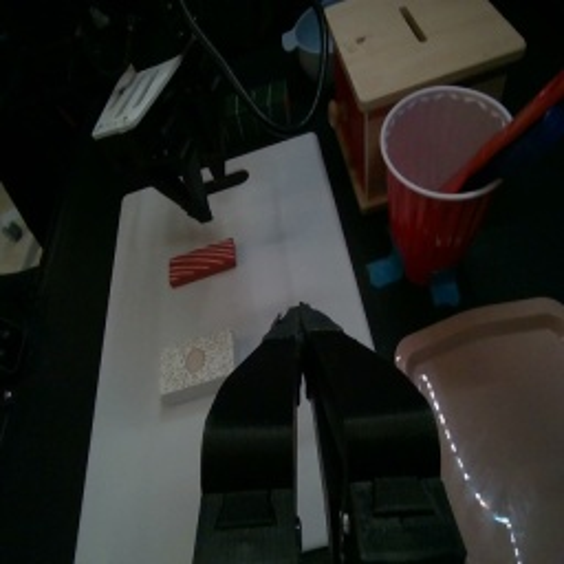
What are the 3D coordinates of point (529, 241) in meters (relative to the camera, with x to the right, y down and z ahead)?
(0.258, -0.033, 0.356)

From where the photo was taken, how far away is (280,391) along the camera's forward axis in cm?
8.5

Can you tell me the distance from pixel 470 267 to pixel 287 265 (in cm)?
19.2

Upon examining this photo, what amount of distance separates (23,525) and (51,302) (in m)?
0.206

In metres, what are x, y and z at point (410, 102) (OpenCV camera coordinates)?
(0.115, -0.121, 0.307)

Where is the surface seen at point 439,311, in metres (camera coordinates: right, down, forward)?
(0.154, 0.021, 0.336)

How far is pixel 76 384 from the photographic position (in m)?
0.378

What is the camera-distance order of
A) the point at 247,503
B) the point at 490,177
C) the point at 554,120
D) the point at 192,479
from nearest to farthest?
1. the point at 247,503
2. the point at 554,120
3. the point at 490,177
4. the point at 192,479

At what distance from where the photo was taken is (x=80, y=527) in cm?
30.4

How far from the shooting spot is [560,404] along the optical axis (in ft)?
0.913

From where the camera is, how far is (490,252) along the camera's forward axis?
14.12 inches

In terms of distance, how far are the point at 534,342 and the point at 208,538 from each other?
338 millimetres

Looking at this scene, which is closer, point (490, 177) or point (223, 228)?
point (490, 177)

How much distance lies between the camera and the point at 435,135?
32.1cm

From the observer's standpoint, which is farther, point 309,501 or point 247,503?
point 309,501

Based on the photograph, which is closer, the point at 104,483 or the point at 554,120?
the point at 554,120

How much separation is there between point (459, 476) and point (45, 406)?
1.346 ft

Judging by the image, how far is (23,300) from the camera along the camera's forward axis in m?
0.457

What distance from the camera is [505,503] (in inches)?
10.02

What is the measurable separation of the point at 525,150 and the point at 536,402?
165mm

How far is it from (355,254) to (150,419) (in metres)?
0.251

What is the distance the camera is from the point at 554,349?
0.299 metres

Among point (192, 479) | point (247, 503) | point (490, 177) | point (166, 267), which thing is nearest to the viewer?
point (247, 503)
